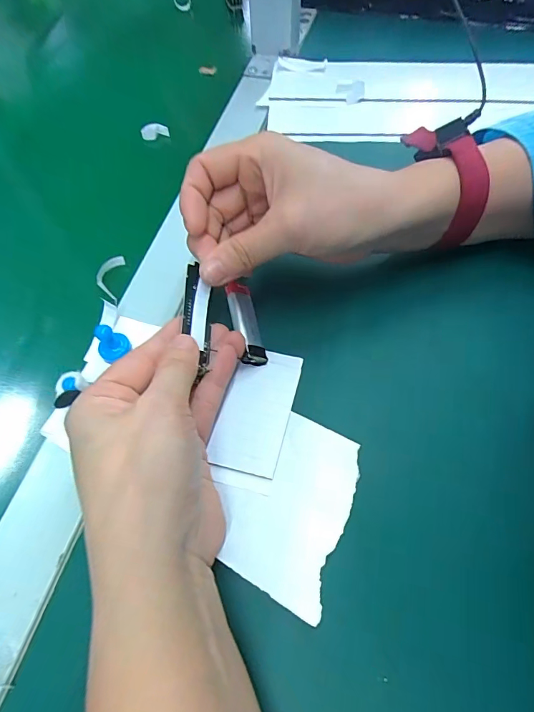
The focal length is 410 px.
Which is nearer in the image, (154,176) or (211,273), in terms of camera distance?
(211,273)

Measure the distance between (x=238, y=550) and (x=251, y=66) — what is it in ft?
1.401

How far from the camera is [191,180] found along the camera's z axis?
0.214 metres

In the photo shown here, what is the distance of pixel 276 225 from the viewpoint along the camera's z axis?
0.201m

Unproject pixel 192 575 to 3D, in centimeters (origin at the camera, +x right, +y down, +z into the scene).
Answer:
(-2.6, 7.7, 14.4)

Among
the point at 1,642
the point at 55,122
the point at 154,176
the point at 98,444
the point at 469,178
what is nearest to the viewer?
the point at 98,444

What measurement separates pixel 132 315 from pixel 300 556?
0.215m

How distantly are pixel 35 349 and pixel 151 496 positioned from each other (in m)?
0.877

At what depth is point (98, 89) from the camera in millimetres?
860

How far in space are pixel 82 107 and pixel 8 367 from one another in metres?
0.560

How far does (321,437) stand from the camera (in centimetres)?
21.3

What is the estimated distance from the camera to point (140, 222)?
1.014 metres

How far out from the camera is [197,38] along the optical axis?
3.210ft

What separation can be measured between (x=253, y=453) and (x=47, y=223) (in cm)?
80.2

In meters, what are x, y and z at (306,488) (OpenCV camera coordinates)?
(0.019, 0.065, 0.201)

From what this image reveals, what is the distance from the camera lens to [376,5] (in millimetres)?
443

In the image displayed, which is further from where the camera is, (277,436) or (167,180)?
(167,180)

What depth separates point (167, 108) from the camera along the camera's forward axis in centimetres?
100.3

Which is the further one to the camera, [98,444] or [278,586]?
[278,586]

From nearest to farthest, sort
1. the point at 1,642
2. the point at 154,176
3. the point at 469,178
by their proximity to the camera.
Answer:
1. the point at 1,642
2. the point at 469,178
3. the point at 154,176

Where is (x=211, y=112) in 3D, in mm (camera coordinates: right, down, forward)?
(-144, -634, 1060)

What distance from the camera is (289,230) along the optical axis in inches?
7.89

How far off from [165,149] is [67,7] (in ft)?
0.968
